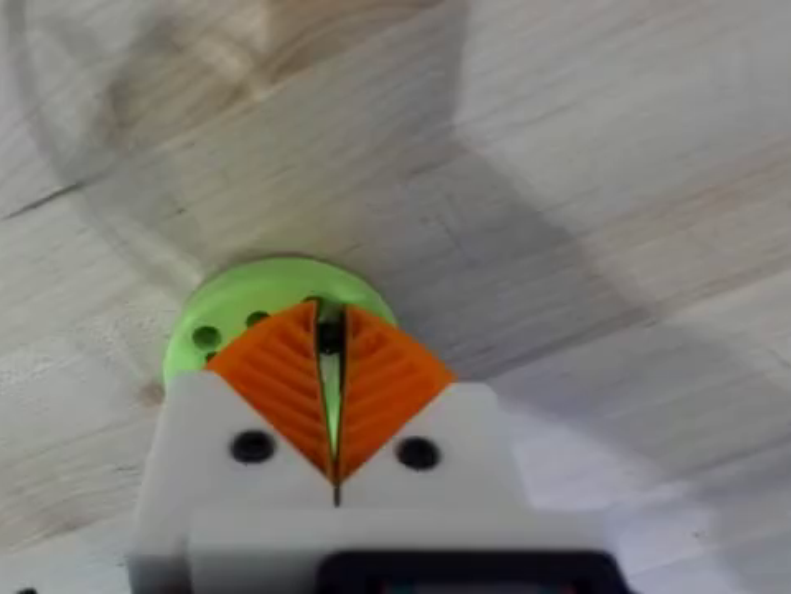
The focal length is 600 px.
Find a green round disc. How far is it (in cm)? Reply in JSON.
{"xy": [267, 286], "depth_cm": 20.0}
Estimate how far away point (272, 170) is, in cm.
20.0
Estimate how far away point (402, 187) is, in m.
0.204
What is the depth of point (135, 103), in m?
0.190
